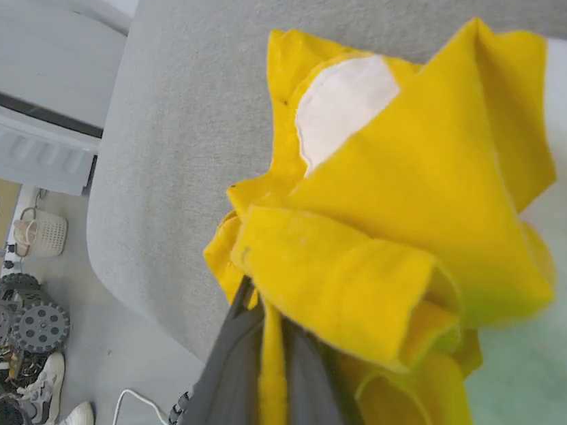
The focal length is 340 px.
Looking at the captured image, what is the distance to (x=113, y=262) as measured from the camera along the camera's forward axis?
0.364 m

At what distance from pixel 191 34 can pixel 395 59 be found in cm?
23.1

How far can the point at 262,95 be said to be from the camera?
8.96 inches

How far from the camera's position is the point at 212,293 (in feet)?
0.790

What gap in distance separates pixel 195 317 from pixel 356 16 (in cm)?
22.9

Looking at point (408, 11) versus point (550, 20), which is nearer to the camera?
point (550, 20)

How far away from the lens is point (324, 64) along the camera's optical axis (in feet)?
0.558

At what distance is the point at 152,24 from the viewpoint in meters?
0.386

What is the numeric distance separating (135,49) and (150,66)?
0.069m

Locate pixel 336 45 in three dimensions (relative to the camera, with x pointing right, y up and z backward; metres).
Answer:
(0.028, 0.089, -0.181)

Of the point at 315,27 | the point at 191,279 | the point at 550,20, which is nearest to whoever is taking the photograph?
the point at 550,20

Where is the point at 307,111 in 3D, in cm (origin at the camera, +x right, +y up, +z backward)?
(1.2, 5.1, -17.0)

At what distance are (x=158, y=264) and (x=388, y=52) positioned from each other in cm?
24.4

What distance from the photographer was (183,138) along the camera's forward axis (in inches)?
11.26

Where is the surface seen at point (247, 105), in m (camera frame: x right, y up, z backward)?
(-0.025, 0.075, -0.237)

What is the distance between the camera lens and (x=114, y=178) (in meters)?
0.379

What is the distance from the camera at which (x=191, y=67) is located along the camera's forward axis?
0.300 m

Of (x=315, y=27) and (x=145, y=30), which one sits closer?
(x=315, y=27)

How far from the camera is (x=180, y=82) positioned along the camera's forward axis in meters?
0.307

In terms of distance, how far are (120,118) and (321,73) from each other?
306 mm

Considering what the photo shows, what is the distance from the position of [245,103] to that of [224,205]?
73mm

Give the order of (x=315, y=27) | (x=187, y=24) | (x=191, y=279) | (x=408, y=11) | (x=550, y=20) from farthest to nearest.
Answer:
(x=187, y=24) > (x=191, y=279) > (x=315, y=27) > (x=408, y=11) > (x=550, y=20)

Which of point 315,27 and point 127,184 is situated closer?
point 315,27
